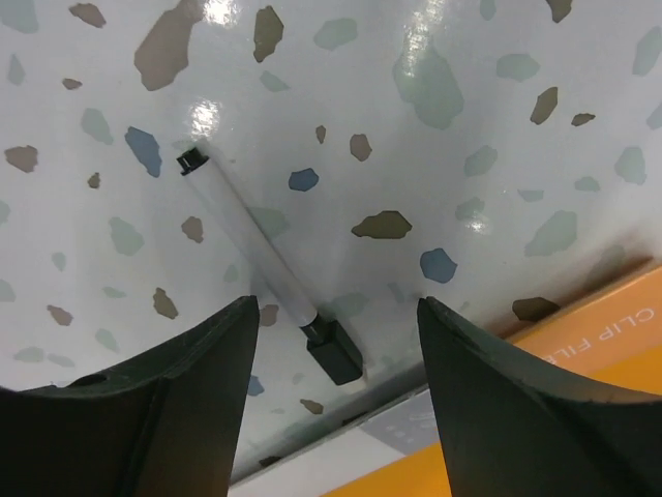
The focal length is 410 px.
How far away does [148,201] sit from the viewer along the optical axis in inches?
5.27

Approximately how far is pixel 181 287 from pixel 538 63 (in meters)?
0.138

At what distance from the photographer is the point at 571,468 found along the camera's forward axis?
0.056 metres

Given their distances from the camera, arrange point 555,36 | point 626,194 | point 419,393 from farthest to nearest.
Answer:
point 419,393, point 626,194, point 555,36

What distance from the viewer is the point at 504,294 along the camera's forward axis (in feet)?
0.500

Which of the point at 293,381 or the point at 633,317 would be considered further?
the point at 293,381

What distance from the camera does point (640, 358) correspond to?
0.500 feet

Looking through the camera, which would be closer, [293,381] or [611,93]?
[611,93]

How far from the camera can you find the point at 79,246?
144mm

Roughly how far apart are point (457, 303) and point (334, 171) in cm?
7.0

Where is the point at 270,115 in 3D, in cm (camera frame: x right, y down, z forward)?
(-2.0, -4.0, 11.8)

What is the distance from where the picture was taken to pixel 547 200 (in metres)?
0.131

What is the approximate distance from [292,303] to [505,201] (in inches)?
3.23

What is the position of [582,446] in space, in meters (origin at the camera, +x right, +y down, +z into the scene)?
(0.032, 0.025, 0.053)

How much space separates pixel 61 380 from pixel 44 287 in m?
0.055

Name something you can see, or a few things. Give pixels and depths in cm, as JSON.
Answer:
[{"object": "white pen", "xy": [254, 244], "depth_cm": 14.0}, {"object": "black cap", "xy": [336, 357], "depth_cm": 15.7}]

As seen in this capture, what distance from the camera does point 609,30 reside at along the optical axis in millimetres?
104

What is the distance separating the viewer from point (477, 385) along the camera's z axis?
3.37 inches
